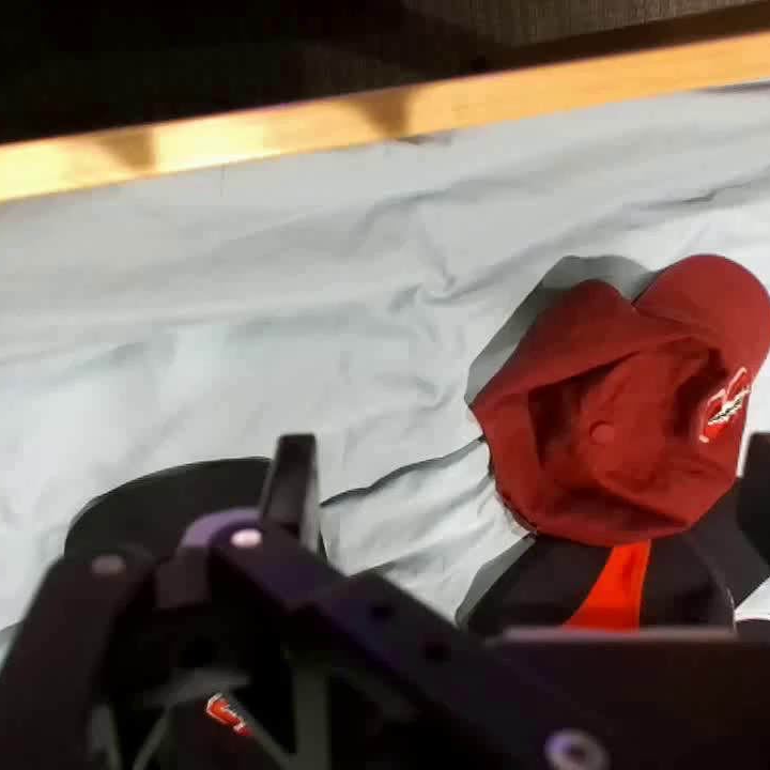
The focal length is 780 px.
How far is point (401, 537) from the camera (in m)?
0.561
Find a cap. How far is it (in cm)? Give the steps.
Position in the image: (609, 410)
Edges: (487, 440), (752, 378)
Apparent span = √((752 - 487)² + (440 - 378)²) = 272 px
Physical span ≈ 17.4 cm
Distance from the camera = focal length × physical span / apparent span = 780 × 17.4 / 272 = 49.9 cm
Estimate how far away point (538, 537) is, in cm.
58.6
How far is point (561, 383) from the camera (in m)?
0.505
